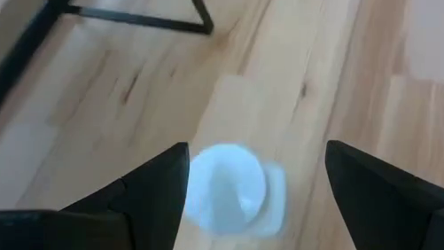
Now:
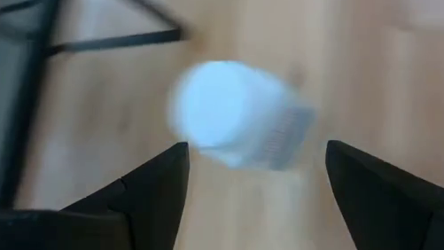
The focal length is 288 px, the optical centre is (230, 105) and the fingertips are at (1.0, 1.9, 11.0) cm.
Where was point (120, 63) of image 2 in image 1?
[136, 39]
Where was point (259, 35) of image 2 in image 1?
[278, 50]
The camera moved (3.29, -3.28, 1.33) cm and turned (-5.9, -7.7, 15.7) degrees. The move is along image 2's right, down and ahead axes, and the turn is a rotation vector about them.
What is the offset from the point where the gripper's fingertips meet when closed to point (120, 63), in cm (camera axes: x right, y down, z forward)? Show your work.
Match in image 1: (136, 39)
Lens distortion: small
Without the rotation = (136, 39) rotated by (5.9, 7.7, -15.7) degrees = (157, 33)
Shift in x = 157 - 120 = 37 px
Pixels from centre = 157 - 230 = -73 px
Depth = (focal length * move right - pixels from centre * move ahead) / shift = (288 * 3.29 - (-73) * 1.33) / 37 = (947.52 - (-97.09)) / 37 = 1044.61 / 37 = 28.2 cm
Right of the camera = (x - centre x) * depth / focal length = (120 - 230) * 28.2 / 288 = -10.8 cm
Down from the camera = (y - centre y) * depth / focal length = (63 - 105) * 28.2 / 288 = -4.1 cm
Offset = (right, down, depth) - fingertips = (-10.8, -4.1, 28.2) - (1.0, 1.9, 11.0) = (-11.8, -6.0, 17.2) cm
Between the fingers? no
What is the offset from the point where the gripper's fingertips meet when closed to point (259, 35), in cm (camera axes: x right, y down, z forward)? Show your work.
Match in image 1: (278, 50)
Lens distortion: small
Without the rotation = (278, 50) rotated by (5.9, 7.7, -15.7) degrees = (298, 0)
Shift in x = 298 - 259 = 39 px
Pixels from centre = 298 - 230 = 68 px
Depth = (focal length * move right - pixels from centre * move ahead) / shift = (288 * 3.29 - 68 * 1.33) / 39 = (947.52 - 90.44) / 39 = 857.08 / 39 = 22.0 cm
Right of the camera = (x - centre x) * depth / focal length = (259 - 230) * 22.0 / 288 = 2.2 cm
Down from the camera = (y - centre y) * depth / focal length = (35 - 105) * 22.0 / 288 = -5.3 cm
Offset = (right, down, depth) - fingertips = (2.2, -5.3, 22.0) - (1.0, 1.9, 11.0) = (1.2, -7.2, 11.0) cm
Between the fingers? no
